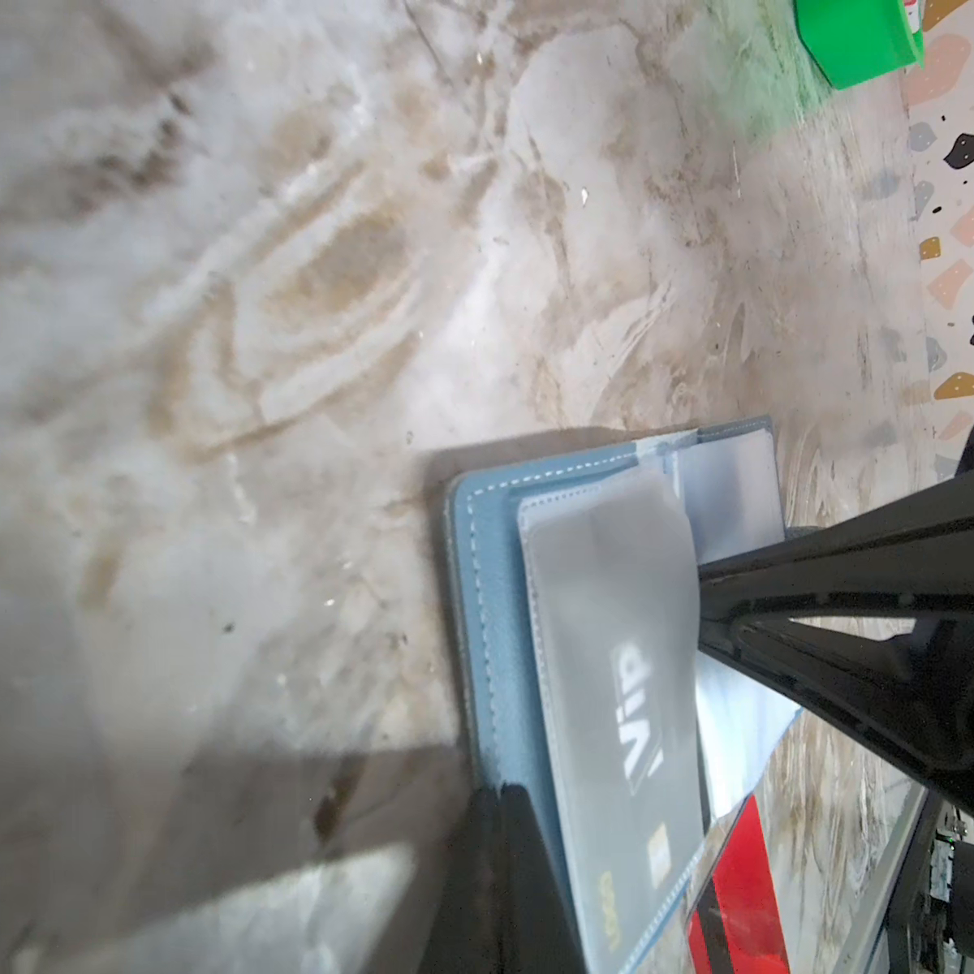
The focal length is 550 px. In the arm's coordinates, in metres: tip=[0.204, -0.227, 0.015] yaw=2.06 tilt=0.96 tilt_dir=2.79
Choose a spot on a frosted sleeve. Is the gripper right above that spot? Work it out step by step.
Frosted sleeve: at (605, 575)
Going straight down, the gripper lands at: (482, 809)
Error right in the image ≈ 0.025 m
Error up in the image ≈ 0.039 m
Image right, in the arm's axes = (cos(yaw), sin(yaw)) = (cos(2.06), sin(2.06)) = (-0.470, 0.883)
Image up, in the arm's axes = (-sin(yaw), cos(yaw)) = (-0.883, -0.470)
Move = error right × image right + error up × image up = 0.025 × (-0.470, 0.883) + 0.039 × (-0.883, -0.470) = (-0.046, 0.004) m
Goal = tip + move = (0.204, -0.227) + (-0.046, 0.004) = (0.158, -0.223) m
Length of the move = √((-0.046)² + 0.004²) = 0.046 m
Lined up (within 0.02 m)? 0.046 ≥ 0.02, so no
